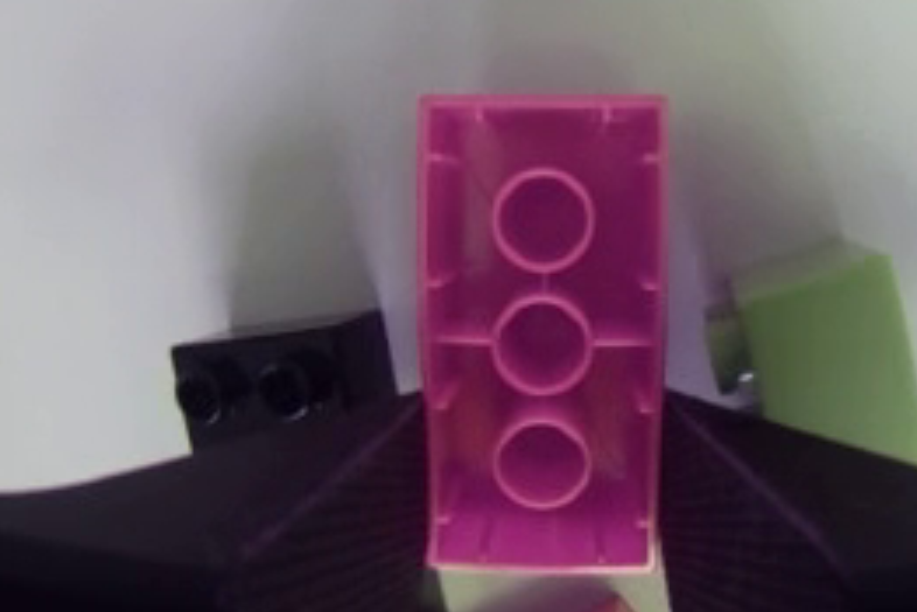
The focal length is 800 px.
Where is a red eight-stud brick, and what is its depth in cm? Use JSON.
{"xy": [544, 316], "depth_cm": 10.3}
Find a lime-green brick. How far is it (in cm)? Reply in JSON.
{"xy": [831, 351], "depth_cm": 9.6}
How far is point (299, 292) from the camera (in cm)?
13.2
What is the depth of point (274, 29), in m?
0.132
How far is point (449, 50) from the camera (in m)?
0.127
